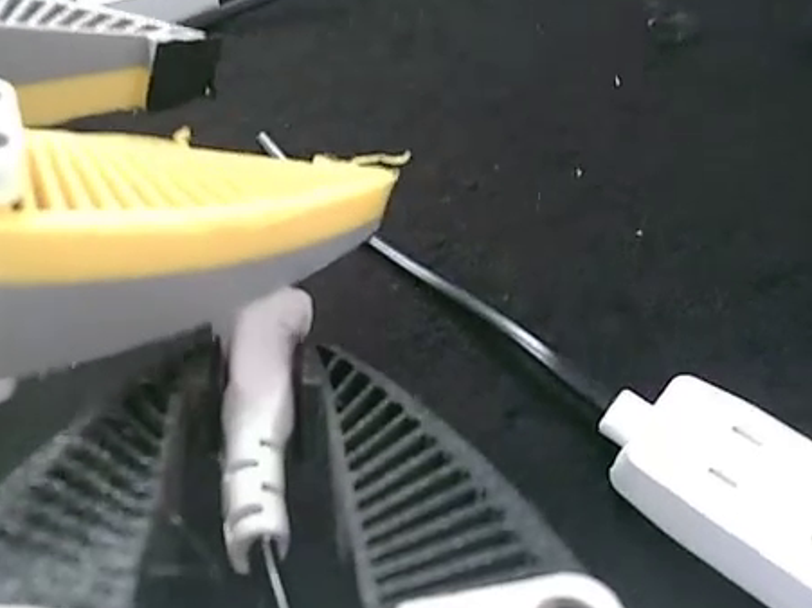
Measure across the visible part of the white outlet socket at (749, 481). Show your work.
Real size ≈ 3.3 cm
Edge pixels: (700, 560), (786, 425)
Apparent size = √((786 − 700)² + (560 − 425)²) = 160 px
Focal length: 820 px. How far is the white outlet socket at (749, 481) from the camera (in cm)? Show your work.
Distance = focal length × real size / apparent size = 820 × 3.3 / 160 = 16.9 cm
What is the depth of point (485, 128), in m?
0.256
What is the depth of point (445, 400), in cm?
20.3
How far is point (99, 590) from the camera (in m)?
0.080
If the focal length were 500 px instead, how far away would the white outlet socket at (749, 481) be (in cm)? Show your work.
Distance = focal length × real size / apparent size = 500 × 3.3 / 160 = 10.3 cm
